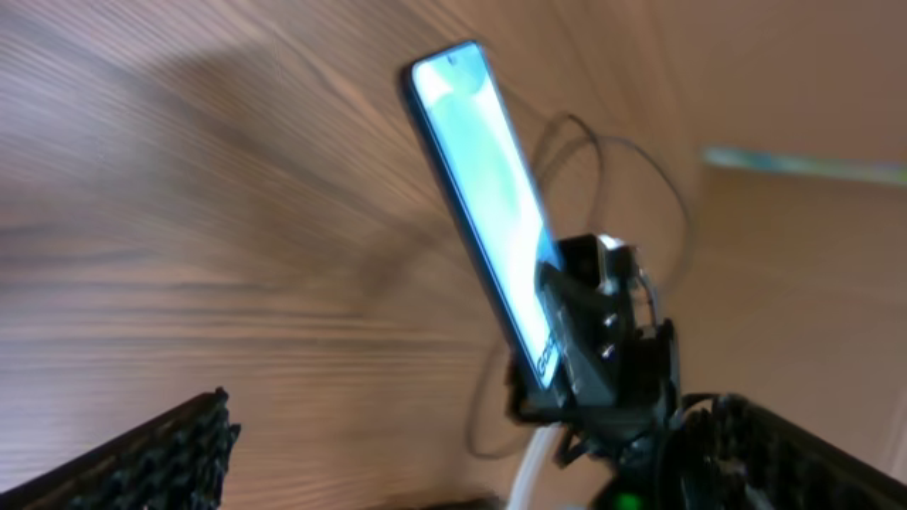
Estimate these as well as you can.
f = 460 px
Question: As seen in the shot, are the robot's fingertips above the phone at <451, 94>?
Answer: No.

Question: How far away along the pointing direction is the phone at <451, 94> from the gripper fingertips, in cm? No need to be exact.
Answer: Estimated 12 centimeters.

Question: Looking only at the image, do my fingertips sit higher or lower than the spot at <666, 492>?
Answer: In the image, the fingertips appear higher than the spot at <666, 492>.

